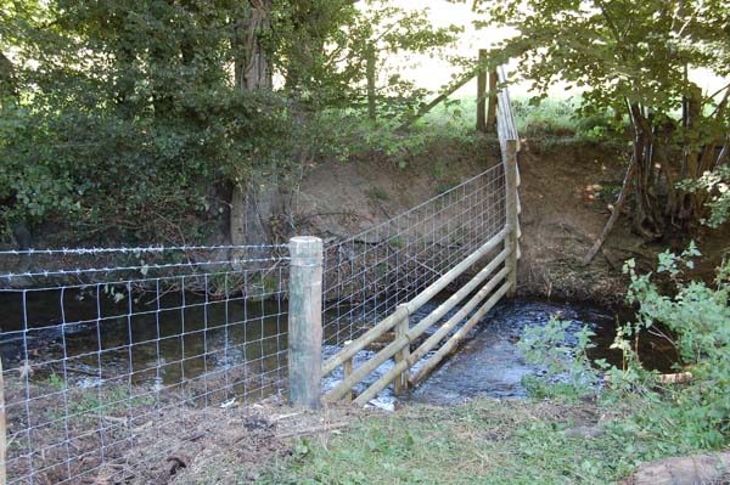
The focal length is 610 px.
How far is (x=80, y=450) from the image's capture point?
3.57 m

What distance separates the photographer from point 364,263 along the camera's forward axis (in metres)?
8.68

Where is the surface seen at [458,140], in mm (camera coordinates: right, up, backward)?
(1621, 1780, -10562)

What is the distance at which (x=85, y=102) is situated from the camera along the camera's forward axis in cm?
774

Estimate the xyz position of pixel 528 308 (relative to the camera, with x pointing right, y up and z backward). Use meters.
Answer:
(2.33, -0.94, -8.65)

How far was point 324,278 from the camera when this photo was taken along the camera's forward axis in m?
8.71

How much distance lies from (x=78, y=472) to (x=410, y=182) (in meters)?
7.78

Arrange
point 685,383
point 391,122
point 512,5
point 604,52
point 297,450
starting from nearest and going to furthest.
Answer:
point 297,450 < point 685,383 < point 604,52 < point 512,5 < point 391,122

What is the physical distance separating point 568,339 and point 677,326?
3.59 m

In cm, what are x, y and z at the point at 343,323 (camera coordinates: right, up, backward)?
(-28, -106, -791)

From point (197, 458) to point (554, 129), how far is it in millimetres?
9554

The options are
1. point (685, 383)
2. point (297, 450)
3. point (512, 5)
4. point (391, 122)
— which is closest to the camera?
point (297, 450)

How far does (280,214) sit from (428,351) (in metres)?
3.80

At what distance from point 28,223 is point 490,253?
7050 mm

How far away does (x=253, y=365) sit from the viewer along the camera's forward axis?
650 centimetres

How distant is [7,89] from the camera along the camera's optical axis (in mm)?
7555

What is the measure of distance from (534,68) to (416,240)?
123 inches

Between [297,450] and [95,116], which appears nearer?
[297,450]

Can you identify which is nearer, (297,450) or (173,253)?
(297,450)

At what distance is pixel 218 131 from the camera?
7.80 metres

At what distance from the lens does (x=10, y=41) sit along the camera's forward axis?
7.49 meters

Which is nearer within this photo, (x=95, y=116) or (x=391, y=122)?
(x=95, y=116)

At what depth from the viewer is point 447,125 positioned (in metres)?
10.1
